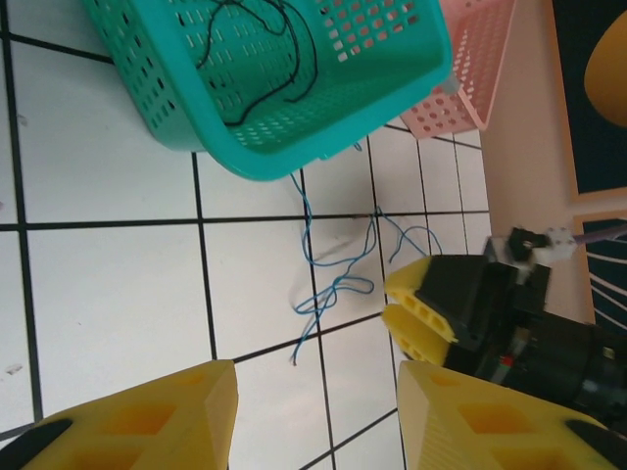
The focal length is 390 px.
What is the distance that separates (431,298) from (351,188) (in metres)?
0.163

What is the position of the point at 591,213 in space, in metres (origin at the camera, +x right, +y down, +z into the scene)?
(0.409, -0.034, 0.561)

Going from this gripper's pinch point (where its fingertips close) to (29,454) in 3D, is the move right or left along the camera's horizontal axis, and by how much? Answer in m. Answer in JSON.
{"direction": "left", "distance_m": 0.043}

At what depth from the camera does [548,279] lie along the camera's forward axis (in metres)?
0.240

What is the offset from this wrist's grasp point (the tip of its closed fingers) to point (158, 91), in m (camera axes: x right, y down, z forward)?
(-0.080, -0.109, 0.104)

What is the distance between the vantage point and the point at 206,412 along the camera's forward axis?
0.071m

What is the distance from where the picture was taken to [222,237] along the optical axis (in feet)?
0.905

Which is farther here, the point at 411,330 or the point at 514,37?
the point at 514,37

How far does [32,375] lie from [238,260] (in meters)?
0.136

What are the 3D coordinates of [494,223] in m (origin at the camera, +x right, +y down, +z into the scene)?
(0.309, -0.023, 0.653)

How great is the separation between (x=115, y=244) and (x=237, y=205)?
90 millimetres

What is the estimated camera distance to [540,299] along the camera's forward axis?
231mm

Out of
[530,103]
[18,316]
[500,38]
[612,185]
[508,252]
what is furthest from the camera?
[530,103]

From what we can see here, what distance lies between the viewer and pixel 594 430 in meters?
0.061

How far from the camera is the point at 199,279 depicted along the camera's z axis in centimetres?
26.0

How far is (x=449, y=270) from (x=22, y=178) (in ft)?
0.829

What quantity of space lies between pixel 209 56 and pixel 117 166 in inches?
4.33

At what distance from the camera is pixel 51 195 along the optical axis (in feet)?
0.675

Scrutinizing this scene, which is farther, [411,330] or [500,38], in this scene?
[500,38]

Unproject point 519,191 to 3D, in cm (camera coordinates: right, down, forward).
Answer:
(33.7, -7.4, 62.4)

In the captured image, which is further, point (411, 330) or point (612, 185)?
point (612, 185)

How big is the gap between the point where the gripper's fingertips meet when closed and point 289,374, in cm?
22.4

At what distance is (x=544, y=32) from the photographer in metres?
0.589

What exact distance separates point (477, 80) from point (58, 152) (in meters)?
0.452

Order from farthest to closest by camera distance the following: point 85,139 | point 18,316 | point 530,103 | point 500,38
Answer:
1. point 530,103
2. point 500,38
3. point 85,139
4. point 18,316

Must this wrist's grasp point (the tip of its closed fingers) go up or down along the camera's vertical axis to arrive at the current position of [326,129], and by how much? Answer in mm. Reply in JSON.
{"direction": "up", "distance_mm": 91}

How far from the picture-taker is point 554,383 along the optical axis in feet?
0.752
